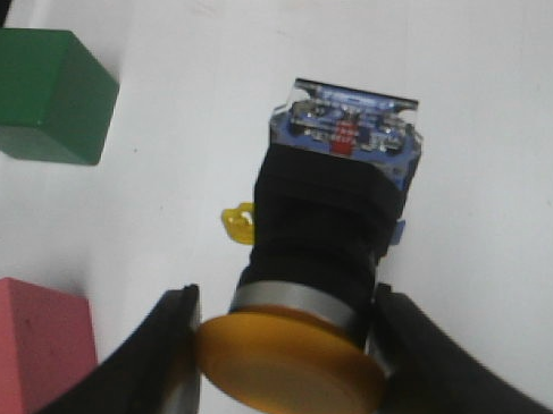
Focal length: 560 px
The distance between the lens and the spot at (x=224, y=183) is 27.0 cm.
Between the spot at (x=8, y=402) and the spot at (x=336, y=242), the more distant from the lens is the spot at (x=8, y=402).
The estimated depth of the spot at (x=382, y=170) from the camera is 12.2 cm.
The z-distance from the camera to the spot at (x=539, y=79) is 25.3 cm.
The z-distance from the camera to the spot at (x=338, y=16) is 28.5 cm.
